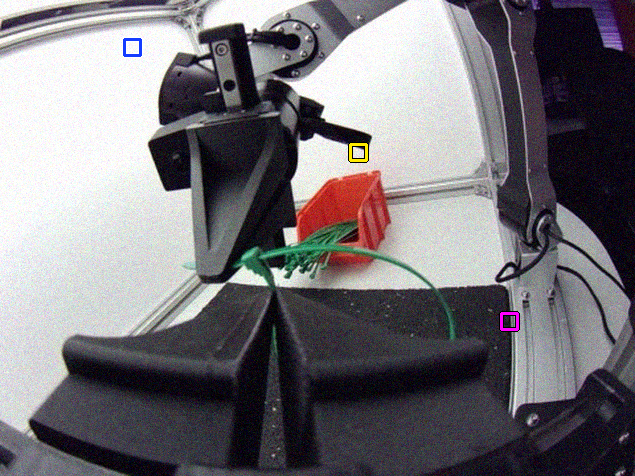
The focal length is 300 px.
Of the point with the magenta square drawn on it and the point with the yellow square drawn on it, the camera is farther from the point with the yellow square drawn on it.
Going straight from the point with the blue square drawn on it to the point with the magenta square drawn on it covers 39.4 in.
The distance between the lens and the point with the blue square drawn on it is 22.4 in.
